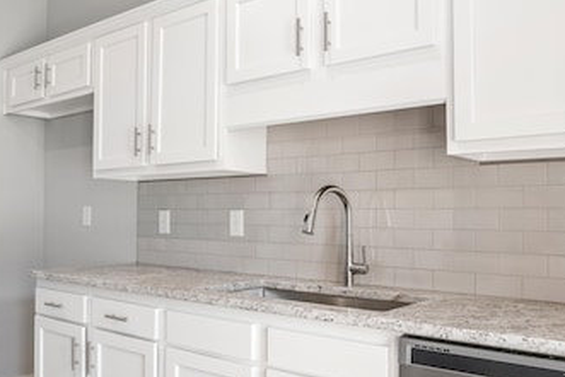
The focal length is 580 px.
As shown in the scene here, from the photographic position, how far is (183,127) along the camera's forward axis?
256 centimetres

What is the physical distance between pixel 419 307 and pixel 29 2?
134 inches

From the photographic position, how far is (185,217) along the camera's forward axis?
304 centimetres

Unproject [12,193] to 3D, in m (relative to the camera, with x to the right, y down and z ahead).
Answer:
(-1.81, 0.03, 3.73)

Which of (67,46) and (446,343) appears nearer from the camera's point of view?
(446,343)

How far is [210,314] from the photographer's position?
6.65 ft

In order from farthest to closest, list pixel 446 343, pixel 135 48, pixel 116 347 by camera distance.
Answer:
pixel 135 48 > pixel 116 347 > pixel 446 343

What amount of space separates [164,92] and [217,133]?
0.38 m

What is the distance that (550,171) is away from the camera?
6.58ft

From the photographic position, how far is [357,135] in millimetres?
2428

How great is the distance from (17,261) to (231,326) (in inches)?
94.5

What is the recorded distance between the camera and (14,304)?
3.71m

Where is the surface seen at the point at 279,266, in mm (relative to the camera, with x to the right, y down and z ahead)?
(-21, 357, 2630)

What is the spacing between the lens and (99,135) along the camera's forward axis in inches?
115

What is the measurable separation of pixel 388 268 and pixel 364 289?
142mm

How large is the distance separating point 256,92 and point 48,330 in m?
1.49

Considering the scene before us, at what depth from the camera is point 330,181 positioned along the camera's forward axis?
8.15ft

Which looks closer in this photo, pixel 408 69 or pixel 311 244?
pixel 408 69

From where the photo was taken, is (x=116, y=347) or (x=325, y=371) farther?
(x=116, y=347)

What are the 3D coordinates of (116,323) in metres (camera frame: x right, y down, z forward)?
(-0.69, 0.56, 2.32)

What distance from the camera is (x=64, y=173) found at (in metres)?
3.78

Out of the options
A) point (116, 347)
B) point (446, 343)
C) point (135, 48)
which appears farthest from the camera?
point (135, 48)

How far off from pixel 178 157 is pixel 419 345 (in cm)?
142
